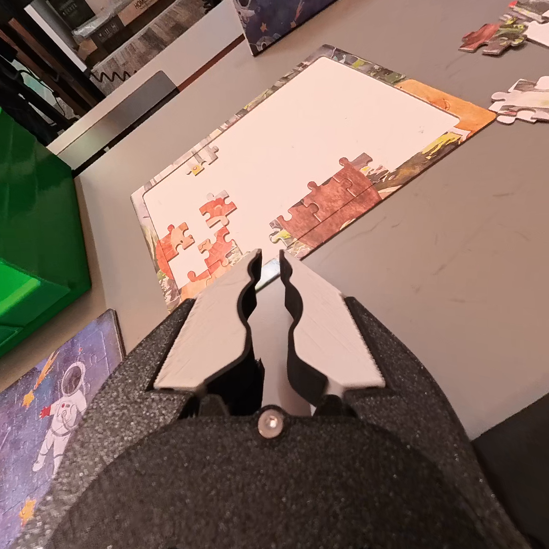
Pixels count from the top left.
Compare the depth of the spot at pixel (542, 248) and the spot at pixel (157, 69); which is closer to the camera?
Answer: The spot at pixel (542, 248).
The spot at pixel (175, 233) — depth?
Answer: Approximately 24.1 centimetres.
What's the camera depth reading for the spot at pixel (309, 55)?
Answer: Approximately 27.8 centimetres.
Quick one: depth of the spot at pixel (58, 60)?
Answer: Approximately 96.0 centimetres.
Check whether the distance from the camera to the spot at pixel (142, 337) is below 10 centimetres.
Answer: Nope.
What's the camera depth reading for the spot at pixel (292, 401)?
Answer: Approximately 14.8 centimetres.
